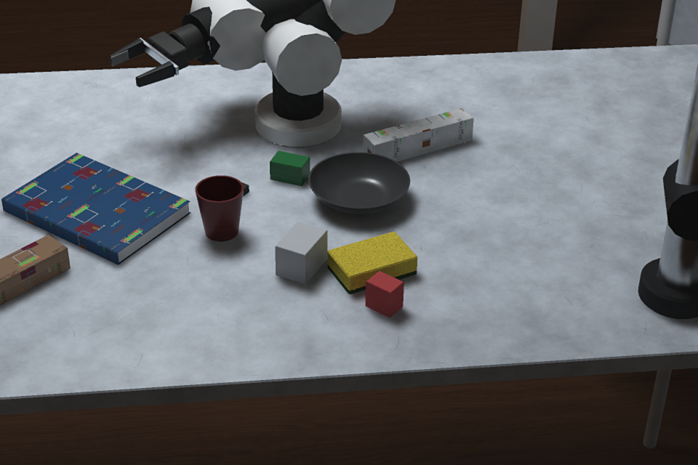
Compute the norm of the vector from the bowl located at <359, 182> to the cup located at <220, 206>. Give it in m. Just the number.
0.27
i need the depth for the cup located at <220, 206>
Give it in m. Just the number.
1.87
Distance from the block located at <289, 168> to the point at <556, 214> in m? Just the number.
0.41
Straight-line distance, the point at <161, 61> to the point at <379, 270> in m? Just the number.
0.51
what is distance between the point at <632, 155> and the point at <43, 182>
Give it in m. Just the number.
0.93
